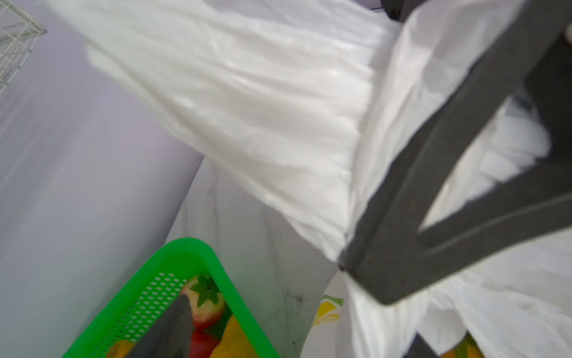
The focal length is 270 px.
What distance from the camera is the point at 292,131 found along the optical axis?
0.061 m

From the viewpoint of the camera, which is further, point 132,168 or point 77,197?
point 132,168

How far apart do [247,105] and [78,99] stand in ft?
1.334

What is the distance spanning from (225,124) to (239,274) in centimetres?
37.1

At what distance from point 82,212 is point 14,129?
0.126 meters

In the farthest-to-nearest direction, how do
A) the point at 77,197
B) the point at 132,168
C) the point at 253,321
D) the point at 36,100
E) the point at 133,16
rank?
the point at 132,168 → the point at 77,197 → the point at 36,100 → the point at 253,321 → the point at 133,16

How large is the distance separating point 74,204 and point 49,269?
80mm

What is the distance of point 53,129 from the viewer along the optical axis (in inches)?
13.33

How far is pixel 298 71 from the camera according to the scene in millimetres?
58

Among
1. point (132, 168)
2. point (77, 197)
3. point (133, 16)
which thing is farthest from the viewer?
point (132, 168)

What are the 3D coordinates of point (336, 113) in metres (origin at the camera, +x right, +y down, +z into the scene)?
(0.011, -0.014, 0.060)

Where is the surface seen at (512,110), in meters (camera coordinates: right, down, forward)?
(0.052, -0.015, 0.063)

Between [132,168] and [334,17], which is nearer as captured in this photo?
[334,17]

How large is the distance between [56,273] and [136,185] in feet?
0.471

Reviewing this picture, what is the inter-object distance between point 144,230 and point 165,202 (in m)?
0.054

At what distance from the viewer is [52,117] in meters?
0.335

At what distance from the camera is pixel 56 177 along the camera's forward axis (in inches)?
13.78

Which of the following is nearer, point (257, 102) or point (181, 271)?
point (257, 102)

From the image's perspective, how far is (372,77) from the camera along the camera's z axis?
0.193ft

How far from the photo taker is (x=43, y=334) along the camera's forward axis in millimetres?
368

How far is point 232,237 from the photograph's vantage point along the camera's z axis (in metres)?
0.431

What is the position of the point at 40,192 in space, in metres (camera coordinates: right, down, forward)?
(-0.305, 0.015, 0.339)

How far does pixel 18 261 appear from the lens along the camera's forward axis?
333 millimetres
